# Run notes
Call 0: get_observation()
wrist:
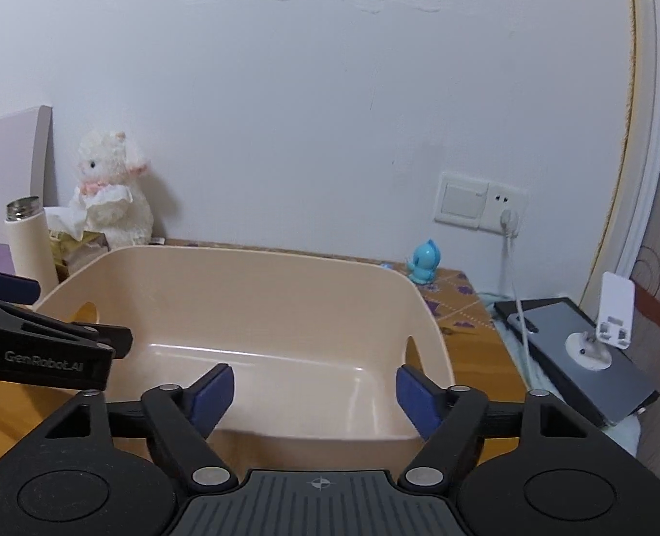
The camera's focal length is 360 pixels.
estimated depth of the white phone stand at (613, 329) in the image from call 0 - 417 mm
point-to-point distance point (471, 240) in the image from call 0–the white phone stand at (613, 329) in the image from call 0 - 310 mm
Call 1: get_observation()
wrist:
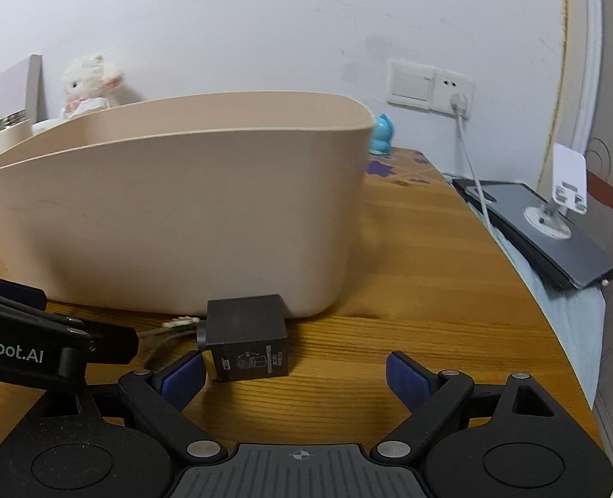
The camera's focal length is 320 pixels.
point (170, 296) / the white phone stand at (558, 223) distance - 597 mm
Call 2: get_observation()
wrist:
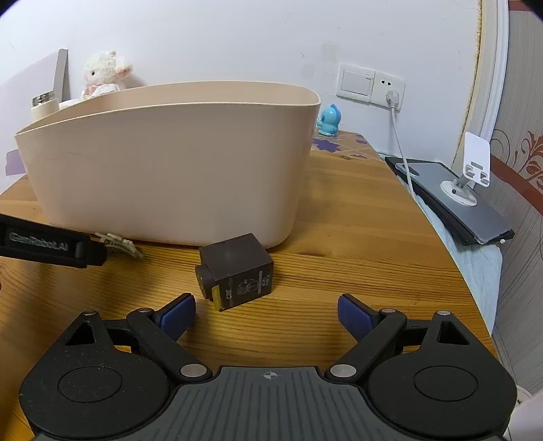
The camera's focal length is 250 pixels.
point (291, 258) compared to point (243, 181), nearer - point (243, 181)
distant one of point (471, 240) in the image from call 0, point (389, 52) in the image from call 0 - point (471, 240) in the image from call 0
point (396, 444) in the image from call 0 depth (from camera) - 157 mm
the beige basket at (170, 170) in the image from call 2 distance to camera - 141 mm
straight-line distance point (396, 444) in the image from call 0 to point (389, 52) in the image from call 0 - 562 mm
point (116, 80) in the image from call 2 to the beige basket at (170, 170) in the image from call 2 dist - 544 mm
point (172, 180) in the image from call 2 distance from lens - 146 mm
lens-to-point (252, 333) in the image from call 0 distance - 364 mm
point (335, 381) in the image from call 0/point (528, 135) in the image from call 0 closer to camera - point (335, 381) in the image from call 0
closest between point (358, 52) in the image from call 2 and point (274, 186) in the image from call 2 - point (274, 186) in the image from call 2
